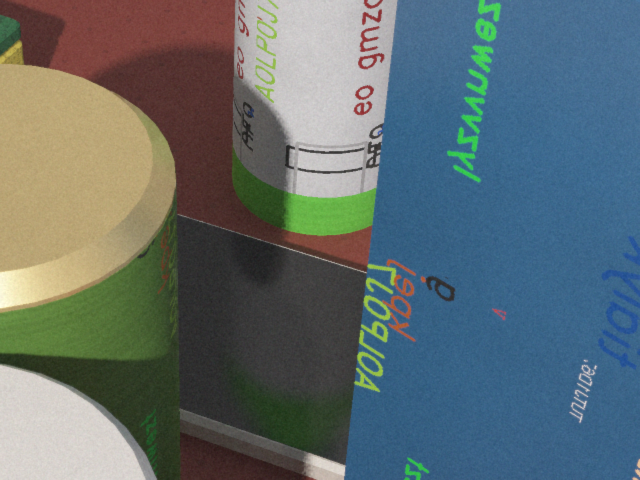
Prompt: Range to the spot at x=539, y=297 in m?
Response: 0.240

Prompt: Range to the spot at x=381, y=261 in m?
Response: 0.264

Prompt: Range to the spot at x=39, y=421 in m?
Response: 0.216

